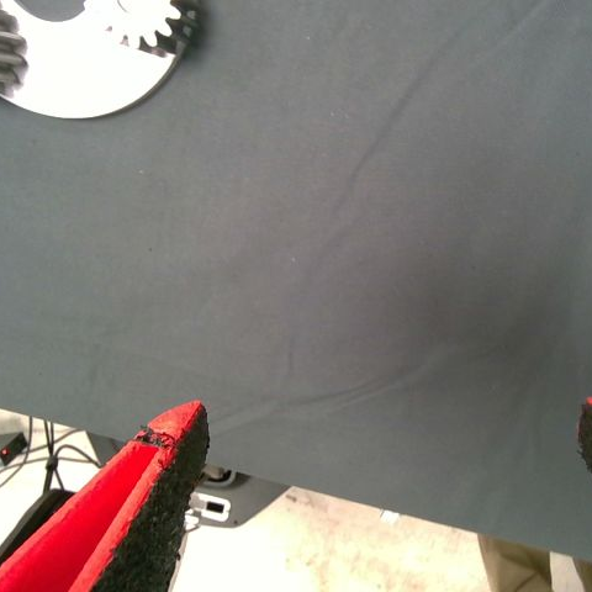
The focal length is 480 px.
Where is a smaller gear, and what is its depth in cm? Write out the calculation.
Pixel: (149, 25)
Endpoints: (100, 26), (195, 26)
Span in pixels = 195 - 100 = 95 px
Real span: about 4.4 cm
Distance from the camera = focal length * real span / span in pixels = 480 * 4.4 / 95 = 22.2 cm
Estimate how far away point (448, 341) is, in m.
0.29
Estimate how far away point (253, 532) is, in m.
1.50
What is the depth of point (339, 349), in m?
0.30
